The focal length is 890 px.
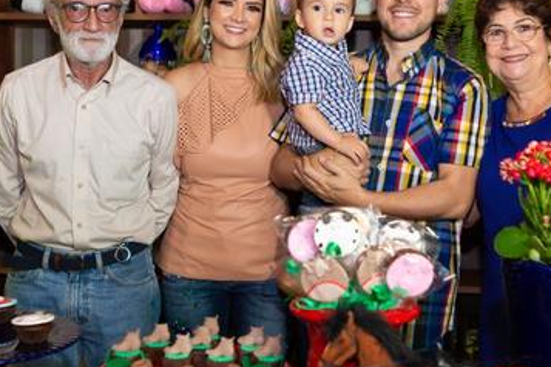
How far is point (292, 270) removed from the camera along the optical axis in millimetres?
1462

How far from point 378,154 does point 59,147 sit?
2.81ft

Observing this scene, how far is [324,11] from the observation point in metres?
2.25

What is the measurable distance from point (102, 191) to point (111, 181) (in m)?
0.04

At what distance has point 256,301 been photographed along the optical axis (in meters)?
2.49

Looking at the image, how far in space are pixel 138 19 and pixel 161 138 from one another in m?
1.00

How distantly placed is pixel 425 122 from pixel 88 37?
0.92m

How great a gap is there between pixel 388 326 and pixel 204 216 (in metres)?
1.21

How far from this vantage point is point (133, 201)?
95.9 inches

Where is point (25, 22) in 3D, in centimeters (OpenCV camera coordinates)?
(-100, -65, 357)

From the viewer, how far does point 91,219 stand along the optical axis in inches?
93.7

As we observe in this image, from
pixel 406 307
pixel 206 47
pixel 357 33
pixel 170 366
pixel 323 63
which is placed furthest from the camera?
pixel 357 33

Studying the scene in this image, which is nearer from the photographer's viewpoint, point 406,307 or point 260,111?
point 406,307

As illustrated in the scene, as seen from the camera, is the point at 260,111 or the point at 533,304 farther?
the point at 260,111

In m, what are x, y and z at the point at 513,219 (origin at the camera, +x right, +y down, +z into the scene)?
(0.57, 0.09, 2.11)

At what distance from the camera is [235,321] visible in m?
2.53

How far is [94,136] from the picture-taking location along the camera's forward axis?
2.40 meters

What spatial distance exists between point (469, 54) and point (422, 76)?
0.68 meters

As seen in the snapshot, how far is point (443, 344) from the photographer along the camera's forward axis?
2361 millimetres

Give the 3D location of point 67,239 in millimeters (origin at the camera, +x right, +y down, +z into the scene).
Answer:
(-549, 147, 2381)

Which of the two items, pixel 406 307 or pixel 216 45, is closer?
pixel 406 307

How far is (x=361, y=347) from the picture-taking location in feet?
4.37

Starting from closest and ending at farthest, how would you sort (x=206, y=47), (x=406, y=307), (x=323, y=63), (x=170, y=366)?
1. (x=406, y=307)
2. (x=170, y=366)
3. (x=323, y=63)
4. (x=206, y=47)
